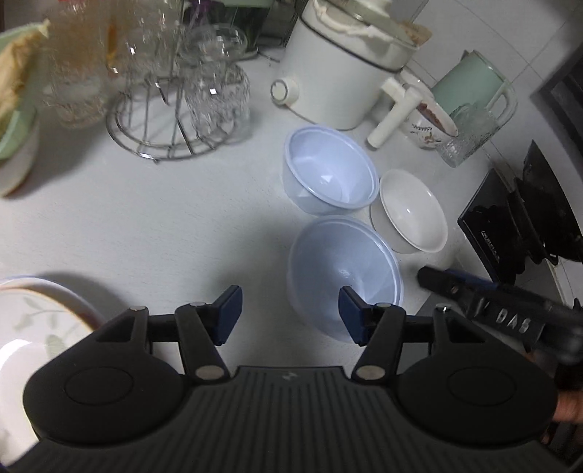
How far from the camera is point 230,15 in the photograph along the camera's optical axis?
31.6cm

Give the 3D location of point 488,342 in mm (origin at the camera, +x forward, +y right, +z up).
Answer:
(63, 61, -35)

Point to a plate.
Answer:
[33,328]

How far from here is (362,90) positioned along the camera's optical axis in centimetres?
33.2

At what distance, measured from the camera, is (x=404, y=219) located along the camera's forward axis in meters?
0.367

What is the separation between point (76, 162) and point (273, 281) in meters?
0.251

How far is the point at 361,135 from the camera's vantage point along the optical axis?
42.9cm

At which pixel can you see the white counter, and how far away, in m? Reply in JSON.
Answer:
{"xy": [153, 218], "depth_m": 0.234}

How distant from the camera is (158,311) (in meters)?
0.199

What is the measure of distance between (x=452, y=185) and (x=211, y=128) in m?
0.467

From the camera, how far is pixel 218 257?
0.796 ft

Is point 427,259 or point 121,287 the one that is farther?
point 427,259

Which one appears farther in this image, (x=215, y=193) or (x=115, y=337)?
(x=215, y=193)

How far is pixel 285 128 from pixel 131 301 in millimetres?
291

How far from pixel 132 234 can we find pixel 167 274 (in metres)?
0.052

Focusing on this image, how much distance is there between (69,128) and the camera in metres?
0.232

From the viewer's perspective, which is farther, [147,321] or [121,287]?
[121,287]

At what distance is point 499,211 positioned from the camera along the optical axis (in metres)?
0.519

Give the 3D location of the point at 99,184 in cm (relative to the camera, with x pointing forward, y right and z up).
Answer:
(22.4, -19.4, 4.5)

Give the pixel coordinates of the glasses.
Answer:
(215, 98)
